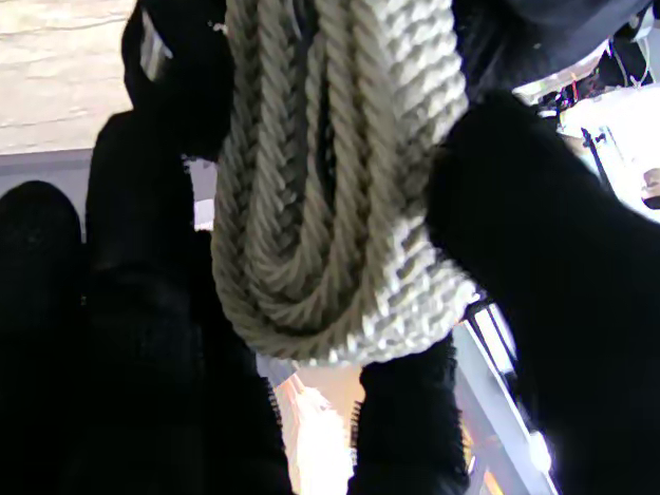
Relative to the camera, the surface at [636, 389] sits at a depth of 6.0cm.
The distance from the surface at [300, 408] to the surface at [359, 297] is 63.3cm.
Of the surface at [300, 408] and the surface at [372, 329], the more distant from the viewpoint is the surface at [300, 408].
Looking through the camera, the surface at [515, 259] is about 7.5cm away.
In this image, the depth of the surface at [259, 30] is roughly 10.7cm.
The camera depth at the surface at [359, 297] is 9.9cm.
